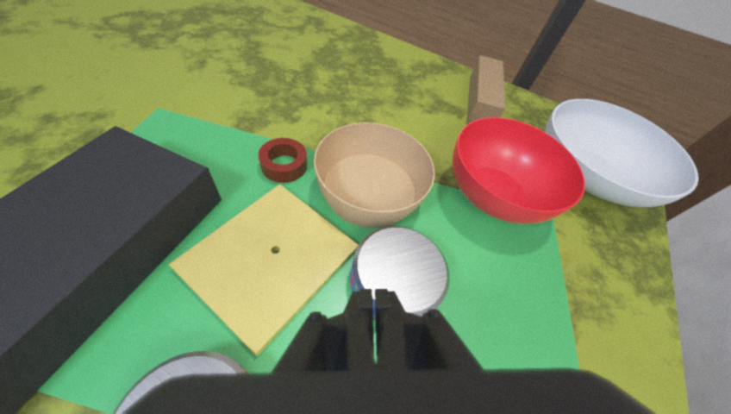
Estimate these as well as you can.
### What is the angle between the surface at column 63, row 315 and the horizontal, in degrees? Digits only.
90

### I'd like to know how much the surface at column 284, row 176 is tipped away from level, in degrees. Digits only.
90

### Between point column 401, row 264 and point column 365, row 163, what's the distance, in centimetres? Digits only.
15

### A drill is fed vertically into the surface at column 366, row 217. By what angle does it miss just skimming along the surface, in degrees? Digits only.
11

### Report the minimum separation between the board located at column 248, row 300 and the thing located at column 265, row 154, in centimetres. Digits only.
1

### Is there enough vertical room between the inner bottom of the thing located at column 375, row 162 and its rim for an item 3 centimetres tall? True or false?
true

